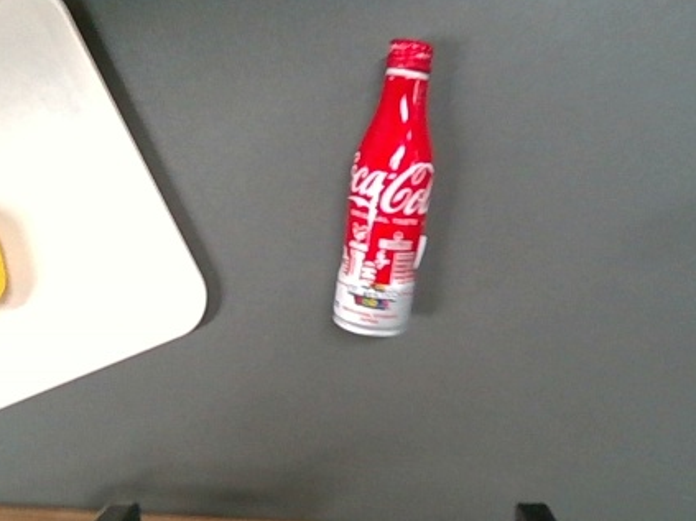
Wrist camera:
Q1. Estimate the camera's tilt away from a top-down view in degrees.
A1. ~13 degrees

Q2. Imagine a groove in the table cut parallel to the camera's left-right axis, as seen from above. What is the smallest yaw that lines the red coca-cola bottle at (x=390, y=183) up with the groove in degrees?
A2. ~82 degrees

